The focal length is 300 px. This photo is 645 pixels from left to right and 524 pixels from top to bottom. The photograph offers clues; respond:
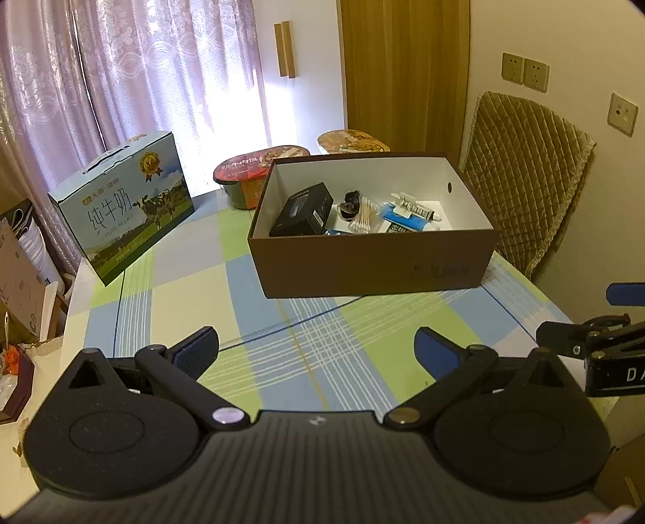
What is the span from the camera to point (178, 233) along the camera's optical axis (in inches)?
23.70

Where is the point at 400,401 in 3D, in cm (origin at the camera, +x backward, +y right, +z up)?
(-31.9, 9.9, -17.1)

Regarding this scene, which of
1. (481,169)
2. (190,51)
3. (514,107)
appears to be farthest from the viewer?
(190,51)

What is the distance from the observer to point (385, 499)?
3.7cm

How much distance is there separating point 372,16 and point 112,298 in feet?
2.899

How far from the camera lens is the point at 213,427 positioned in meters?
0.055

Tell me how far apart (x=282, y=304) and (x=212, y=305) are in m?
0.114

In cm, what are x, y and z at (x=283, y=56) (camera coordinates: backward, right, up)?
(-91.4, -12.3, 72.9)

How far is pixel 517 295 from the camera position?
0.408 meters

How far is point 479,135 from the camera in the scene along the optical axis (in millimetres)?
827

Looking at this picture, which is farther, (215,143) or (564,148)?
(215,143)

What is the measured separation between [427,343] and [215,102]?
147.4 cm

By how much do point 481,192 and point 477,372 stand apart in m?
1.009

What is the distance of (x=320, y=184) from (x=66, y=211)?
1.537 ft

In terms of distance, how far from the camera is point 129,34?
2.867ft

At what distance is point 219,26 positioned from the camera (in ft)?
3.340

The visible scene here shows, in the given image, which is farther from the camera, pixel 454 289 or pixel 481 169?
pixel 481 169

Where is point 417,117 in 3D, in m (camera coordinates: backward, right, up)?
(-0.843, 0.316, 0.441)

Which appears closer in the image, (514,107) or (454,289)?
(454,289)

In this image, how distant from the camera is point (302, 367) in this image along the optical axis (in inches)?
14.48

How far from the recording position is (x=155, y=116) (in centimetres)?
119.2

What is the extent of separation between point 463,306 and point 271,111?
1366 mm

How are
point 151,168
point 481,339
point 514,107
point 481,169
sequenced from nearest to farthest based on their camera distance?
1. point 481,339
2. point 151,168
3. point 514,107
4. point 481,169
